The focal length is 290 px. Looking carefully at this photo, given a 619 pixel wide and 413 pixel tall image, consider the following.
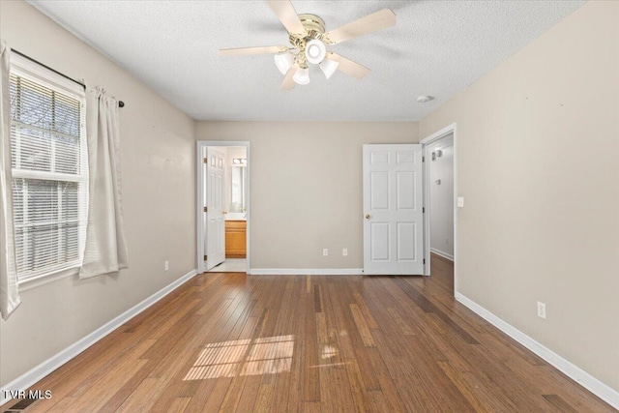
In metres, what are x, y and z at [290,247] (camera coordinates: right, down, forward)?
(-0.31, 0.66, 4.68)

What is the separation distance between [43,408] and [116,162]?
1855 millimetres

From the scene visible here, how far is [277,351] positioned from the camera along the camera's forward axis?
2.27m

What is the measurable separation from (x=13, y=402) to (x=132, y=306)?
128cm

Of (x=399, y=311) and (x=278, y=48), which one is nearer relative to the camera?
(x=278, y=48)

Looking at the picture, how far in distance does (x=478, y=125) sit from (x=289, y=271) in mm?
3279

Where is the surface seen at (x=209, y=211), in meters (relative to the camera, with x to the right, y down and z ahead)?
(-1.68, 0.08, 4.82)

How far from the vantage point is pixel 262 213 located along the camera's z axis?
15.3ft

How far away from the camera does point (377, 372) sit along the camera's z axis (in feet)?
6.53

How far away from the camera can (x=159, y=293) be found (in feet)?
11.4

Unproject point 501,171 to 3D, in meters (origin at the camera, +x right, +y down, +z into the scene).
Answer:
(1.84, -0.33, 2.74)

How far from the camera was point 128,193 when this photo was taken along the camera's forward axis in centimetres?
291

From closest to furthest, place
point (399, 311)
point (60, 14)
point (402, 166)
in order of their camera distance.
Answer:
point (60, 14) → point (399, 311) → point (402, 166)

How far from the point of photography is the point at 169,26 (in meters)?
2.16

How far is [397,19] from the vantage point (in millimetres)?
2082

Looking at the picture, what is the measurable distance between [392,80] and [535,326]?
2654 millimetres

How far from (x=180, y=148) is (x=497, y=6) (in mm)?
3871

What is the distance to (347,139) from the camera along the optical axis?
4699mm

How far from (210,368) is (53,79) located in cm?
236

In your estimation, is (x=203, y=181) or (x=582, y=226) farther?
(x=203, y=181)

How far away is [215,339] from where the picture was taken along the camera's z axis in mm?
2496

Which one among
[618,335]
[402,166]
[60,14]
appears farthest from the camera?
[402,166]

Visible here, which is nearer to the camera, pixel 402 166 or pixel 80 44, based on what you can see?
pixel 80 44
